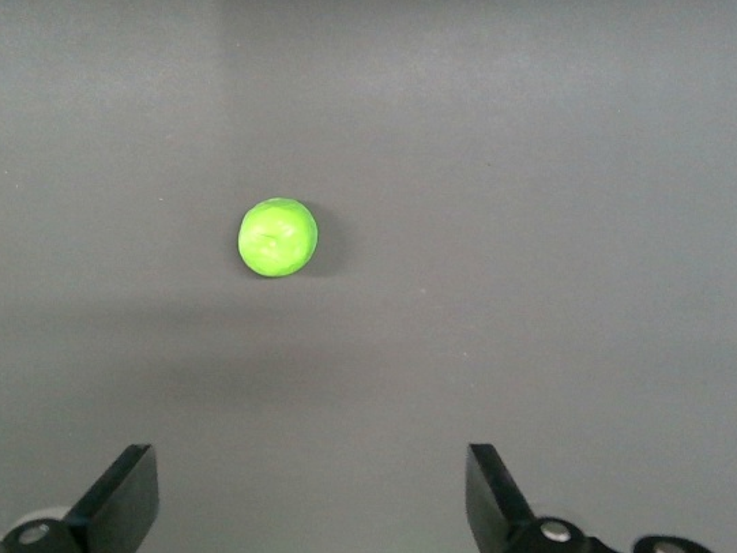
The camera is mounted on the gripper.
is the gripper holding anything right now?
No, it's empty.
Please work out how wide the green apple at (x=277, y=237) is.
7.8 cm
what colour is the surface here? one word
Grey
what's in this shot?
A round, bright green object that looks like an apple sits on a plain grey surface, with two black gripper fingers at the bottom edge.
